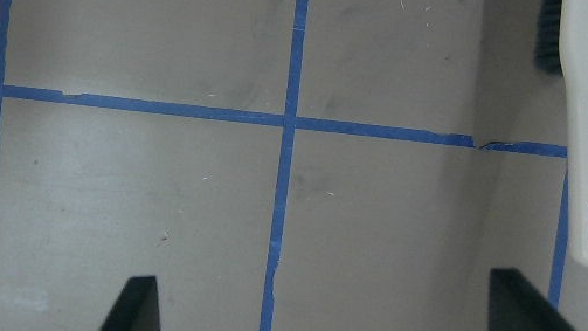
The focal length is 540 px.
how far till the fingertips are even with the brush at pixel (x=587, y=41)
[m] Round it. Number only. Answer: 0.25
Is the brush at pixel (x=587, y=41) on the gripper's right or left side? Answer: right
